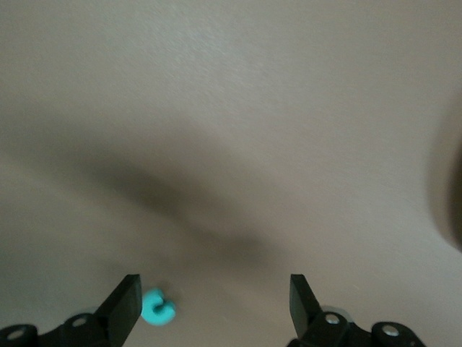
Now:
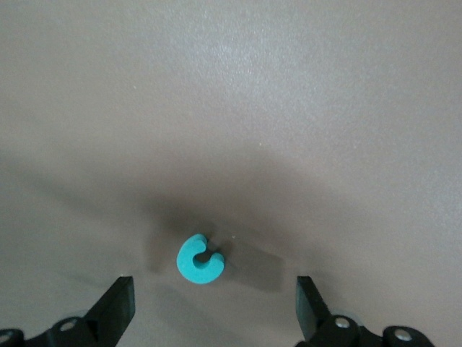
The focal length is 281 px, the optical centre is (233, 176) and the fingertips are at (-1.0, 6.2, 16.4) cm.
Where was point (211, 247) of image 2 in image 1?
[166, 298]
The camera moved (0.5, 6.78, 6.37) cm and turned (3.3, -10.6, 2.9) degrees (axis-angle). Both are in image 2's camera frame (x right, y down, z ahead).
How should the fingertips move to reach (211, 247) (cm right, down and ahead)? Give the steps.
Match in image 1: (166, 298)
Lens distortion: small
With the camera's turn undone = (166, 298) rotated by (-3.3, 10.6, -2.9) degrees = (225, 316)
Parallax in y = 316 - 247 = 69 px
Pixels from centre = 316 - 176 = 140 px
Depth = (focal length * move down - pixels from centre * move ahead) / parallax = (281 * 6.78 - 140 * 6.37) / 69 = (1905.18 - 891.8) / 69 = 1013.38 / 69 = 14.7 cm
Right of the camera = (x - centre x) * depth / focal length = (211 - 233) * 14.7 / 281 = -1.2 cm
Down from the camera = (y - centre y) * depth / focal length = (247 - 176) * 14.7 / 281 = 3.7 cm
Offset = (right, down, depth) - fingertips = (-1.2, 3.7, 14.7) - (-1.0, 6.2, 16.4) = (-0.2, -2.5, -1.7) cm
Between the fingers? no
